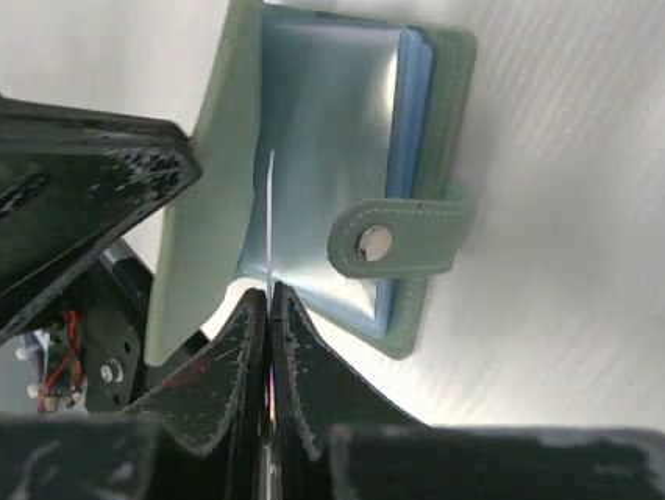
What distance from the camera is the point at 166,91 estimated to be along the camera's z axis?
265 mm

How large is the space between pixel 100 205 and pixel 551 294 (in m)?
0.119

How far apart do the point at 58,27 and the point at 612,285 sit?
0.306 m

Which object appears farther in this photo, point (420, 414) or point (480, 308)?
point (420, 414)

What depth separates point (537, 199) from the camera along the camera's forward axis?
16.4 cm

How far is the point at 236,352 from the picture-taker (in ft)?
0.328

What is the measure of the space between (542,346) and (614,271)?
0.097 ft

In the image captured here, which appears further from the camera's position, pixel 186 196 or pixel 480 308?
pixel 480 308

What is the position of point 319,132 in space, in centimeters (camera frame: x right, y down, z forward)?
(-0.4, -3.5, 17.9)

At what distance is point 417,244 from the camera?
0.162m

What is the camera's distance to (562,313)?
0.167 meters

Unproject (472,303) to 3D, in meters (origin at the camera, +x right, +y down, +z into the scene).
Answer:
(0.041, 0.016, 0.185)

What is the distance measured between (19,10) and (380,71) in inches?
11.53

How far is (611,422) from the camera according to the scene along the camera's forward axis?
16.4 centimetres

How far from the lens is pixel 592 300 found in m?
0.160

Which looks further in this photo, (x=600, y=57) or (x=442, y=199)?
(x=442, y=199)

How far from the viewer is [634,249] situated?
15.1 centimetres

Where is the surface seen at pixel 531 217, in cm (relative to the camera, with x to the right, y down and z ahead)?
(5.3, -0.9, 16.7)

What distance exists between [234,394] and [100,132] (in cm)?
8.2

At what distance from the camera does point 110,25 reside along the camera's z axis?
28.6 centimetres

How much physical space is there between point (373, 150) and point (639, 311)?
0.078m

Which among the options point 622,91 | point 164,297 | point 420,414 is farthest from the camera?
point 420,414

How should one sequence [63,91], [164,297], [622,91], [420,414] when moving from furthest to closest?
1. [63,91]
2. [420,414]
3. [164,297]
4. [622,91]
